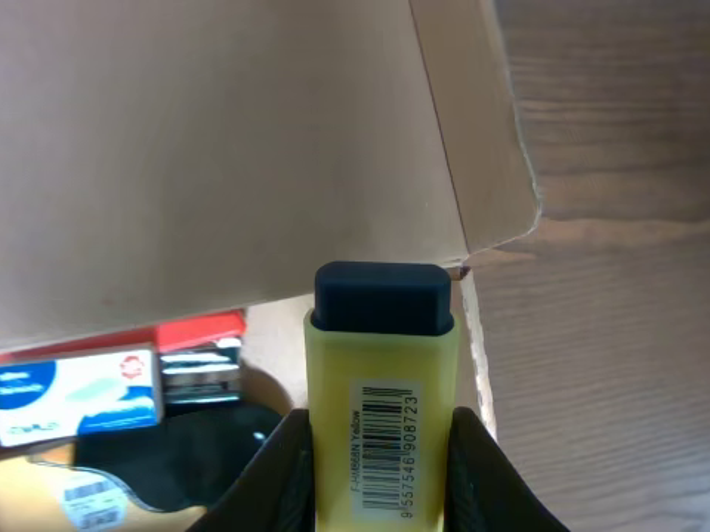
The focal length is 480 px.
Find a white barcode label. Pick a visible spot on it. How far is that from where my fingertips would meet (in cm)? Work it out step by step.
Where the fingertips would meet: pixel (371, 435), depth ≈ 9.5 cm
White barcode label: pixel (383, 399), depth ≈ 7.9 cm
Ahead = object depth - fingertip depth = 7.9 - 9.5 = -1.6 cm
Right of the fingertips ≈ 0.2 cm
Down from the fingertips ≈ -1.2 cm
Distance = √(ahead² + right² + down²) = √((-1.6)² + 0.2² + (-1.2)²) = 2.0 cm
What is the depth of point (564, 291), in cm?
27.5
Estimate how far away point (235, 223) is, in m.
0.13
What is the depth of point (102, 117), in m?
0.12
